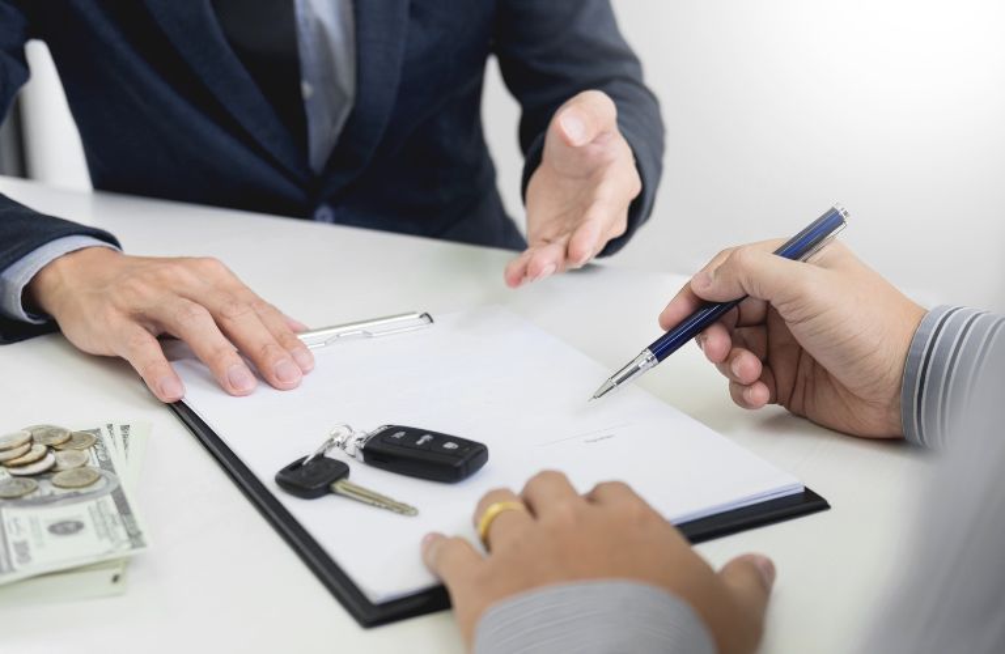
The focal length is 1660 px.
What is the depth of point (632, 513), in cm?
65.5
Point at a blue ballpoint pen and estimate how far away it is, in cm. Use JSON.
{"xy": [716, 310], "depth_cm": 82.5}
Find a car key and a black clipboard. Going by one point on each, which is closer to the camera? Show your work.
Car key: pixel (412, 451), depth ≈ 72.4 cm
Black clipboard: pixel (437, 595), depth ≈ 65.2 cm
Depths: 65.2 < 72.4
Closer to the camera: black clipboard
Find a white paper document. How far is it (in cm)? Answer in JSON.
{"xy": [480, 407], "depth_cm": 79.3}
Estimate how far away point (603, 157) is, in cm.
103.7
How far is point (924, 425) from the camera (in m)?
0.785
